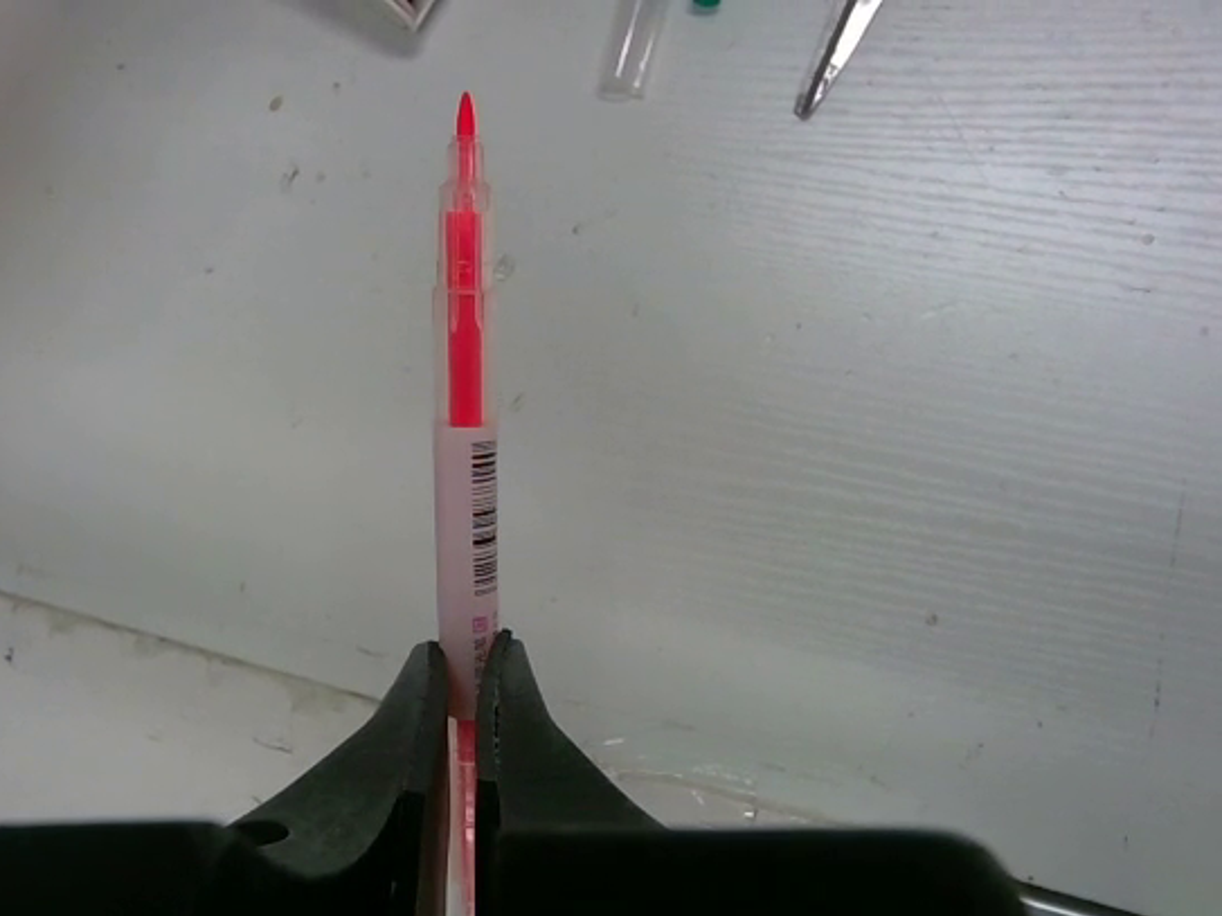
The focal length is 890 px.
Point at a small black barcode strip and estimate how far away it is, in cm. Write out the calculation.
Pixel: (484, 451)
Edges: (483, 442), (483, 595)
Apparent span = 595 - 442 = 153 px
Real span ≈ 2.4 cm
Distance = focal length * real span / apparent span = 890 * 2.4 / 153 = 14.0 cm
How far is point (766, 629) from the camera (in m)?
0.289
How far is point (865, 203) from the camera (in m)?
0.271
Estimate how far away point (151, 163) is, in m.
0.338
